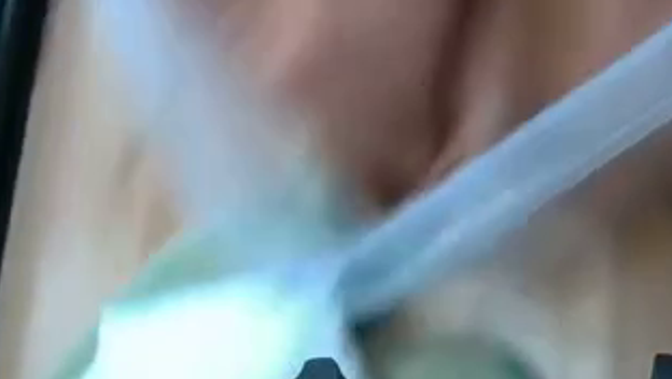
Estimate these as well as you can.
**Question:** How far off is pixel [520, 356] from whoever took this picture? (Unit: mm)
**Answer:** Pixel [520, 356] sits about 258 mm away.

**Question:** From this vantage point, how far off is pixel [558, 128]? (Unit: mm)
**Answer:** Roughly 126 mm.

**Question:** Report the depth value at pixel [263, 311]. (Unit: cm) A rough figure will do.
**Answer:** Depth: 28 cm.

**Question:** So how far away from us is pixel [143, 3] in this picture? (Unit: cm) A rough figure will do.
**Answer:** It's roughly 19 cm from the lens.

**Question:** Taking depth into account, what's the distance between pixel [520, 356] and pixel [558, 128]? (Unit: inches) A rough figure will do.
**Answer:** 6 in or so.

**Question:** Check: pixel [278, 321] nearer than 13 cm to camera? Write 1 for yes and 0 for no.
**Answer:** 0

